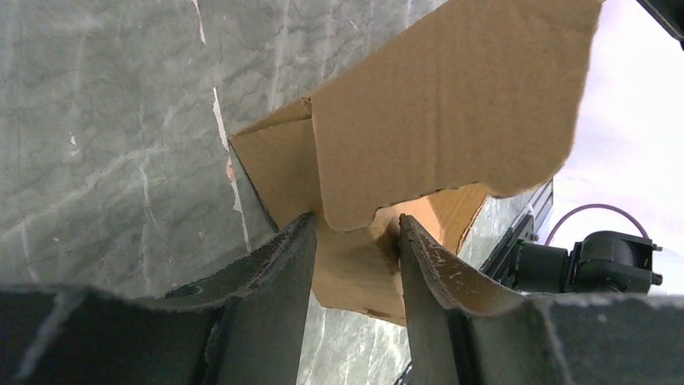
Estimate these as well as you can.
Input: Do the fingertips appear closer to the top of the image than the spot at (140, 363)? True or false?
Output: true
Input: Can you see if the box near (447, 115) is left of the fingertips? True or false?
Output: false
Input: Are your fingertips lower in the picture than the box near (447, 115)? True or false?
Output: true
